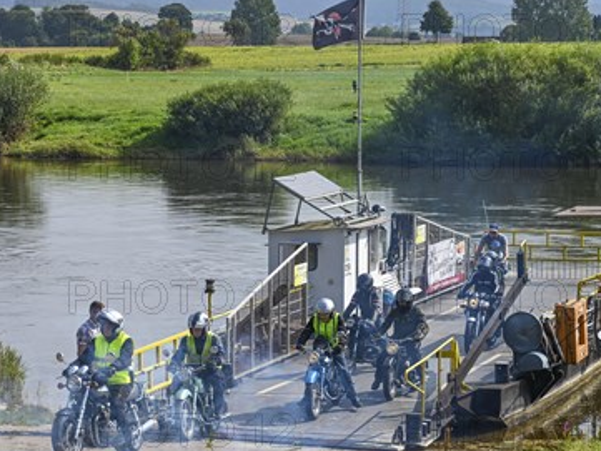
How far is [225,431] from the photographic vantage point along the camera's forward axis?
59.9 feet

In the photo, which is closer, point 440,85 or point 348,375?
point 348,375

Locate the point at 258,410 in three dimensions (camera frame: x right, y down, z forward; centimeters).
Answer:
(-56, 247, 1961)

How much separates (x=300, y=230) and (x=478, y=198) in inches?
1363

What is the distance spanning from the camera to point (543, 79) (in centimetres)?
7262

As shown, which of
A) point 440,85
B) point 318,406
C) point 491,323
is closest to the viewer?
point 318,406

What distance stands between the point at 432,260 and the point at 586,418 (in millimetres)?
6571

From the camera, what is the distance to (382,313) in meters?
23.2

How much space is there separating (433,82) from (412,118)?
2.42 meters

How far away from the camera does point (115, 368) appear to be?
635 inches

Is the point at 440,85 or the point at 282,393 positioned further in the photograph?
the point at 440,85

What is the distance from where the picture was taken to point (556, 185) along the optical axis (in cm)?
6327

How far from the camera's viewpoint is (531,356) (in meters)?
21.7

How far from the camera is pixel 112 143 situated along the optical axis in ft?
254

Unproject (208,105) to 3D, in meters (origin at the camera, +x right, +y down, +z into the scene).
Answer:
(-4.73, -6.20, 75.72)

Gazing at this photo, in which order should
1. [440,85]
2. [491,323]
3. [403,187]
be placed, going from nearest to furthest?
[491,323] < [403,187] < [440,85]

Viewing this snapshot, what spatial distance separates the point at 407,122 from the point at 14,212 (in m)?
25.6

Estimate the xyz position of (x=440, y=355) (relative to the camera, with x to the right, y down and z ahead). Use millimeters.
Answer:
(1885, 1753, 19914)

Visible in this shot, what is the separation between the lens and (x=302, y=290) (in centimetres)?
2428

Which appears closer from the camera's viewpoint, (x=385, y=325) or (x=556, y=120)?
(x=385, y=325)

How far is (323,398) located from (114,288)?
18098 mm

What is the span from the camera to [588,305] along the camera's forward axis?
25.9 metres

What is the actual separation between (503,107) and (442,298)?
4358 centimetres
